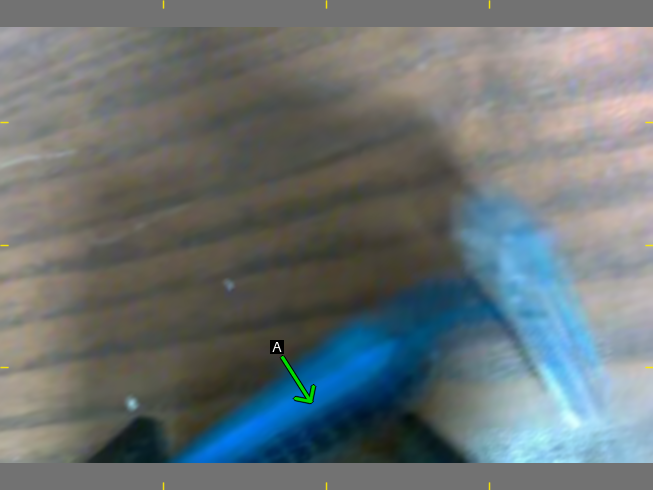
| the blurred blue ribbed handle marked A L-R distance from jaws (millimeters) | right 8 |
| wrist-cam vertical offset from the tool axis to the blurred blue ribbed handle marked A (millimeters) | up 14 |
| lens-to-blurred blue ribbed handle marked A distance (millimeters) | 85 |
